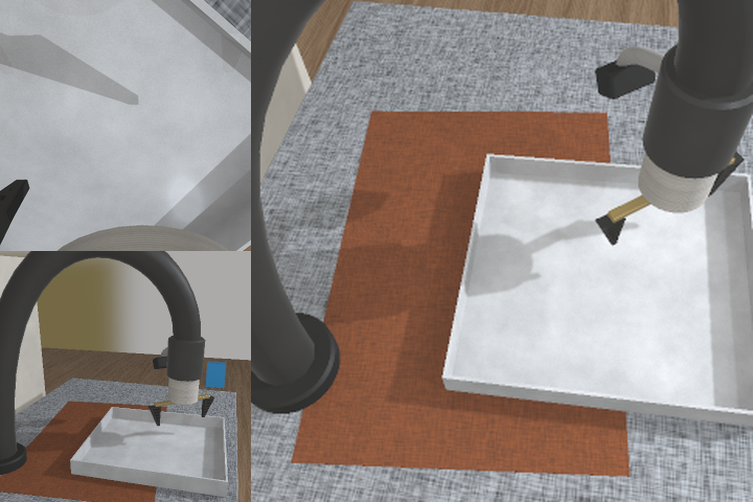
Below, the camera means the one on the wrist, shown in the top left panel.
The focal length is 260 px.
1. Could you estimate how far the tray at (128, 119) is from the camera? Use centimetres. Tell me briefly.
The camera sees the tray at (128, 119) at a depth of 15 cm.
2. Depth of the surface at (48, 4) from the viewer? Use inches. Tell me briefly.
From where the picture was taken, the surface at (48, 4) is about 5 in away.
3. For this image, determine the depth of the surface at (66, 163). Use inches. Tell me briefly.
From the viewpoint of this photo, the surface at (66, 163) is 7 in away.
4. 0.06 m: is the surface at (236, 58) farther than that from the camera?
yes
